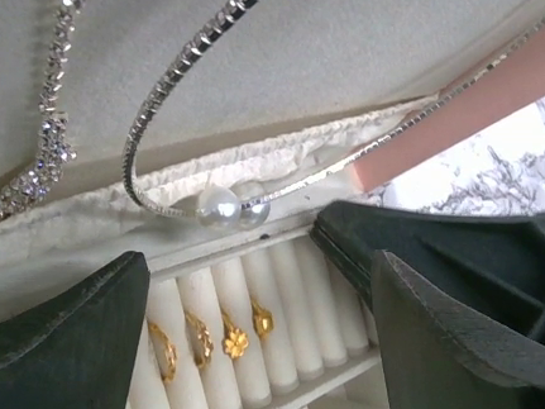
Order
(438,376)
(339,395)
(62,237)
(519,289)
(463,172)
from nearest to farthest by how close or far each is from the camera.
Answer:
(438,376) < (62,237) < (519,289) < (339,395) < (463,172)

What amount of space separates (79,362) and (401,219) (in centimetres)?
13.2

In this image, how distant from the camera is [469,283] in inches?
7.53

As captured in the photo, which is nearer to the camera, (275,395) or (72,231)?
(72,231)

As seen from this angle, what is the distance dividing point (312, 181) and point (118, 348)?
0.12 m

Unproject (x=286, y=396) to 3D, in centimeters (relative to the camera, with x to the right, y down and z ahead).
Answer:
(0.5, 7.3, 20.9)

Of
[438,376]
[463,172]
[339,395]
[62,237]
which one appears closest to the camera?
[438,376]

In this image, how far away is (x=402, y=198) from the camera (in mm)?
366

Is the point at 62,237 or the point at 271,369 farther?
the point at 271,369

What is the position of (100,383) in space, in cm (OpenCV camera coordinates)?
(-3.5, 3.6, 11.1)

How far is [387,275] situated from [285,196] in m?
0.09

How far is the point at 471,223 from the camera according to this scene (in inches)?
7.97

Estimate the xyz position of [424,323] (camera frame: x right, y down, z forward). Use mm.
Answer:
(27, 21, 96)

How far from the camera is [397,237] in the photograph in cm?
19.7

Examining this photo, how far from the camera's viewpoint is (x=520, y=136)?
0.47m

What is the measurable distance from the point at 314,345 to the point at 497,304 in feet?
0.23

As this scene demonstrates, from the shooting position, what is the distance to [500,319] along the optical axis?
0.607 ft

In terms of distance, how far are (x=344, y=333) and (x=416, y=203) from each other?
0.17 m

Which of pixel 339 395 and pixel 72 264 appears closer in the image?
pixel 72 264

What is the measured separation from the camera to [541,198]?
48.3 cm

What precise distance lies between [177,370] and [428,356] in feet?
0.37

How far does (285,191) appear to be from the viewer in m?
0.21

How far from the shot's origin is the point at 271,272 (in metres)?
0.21
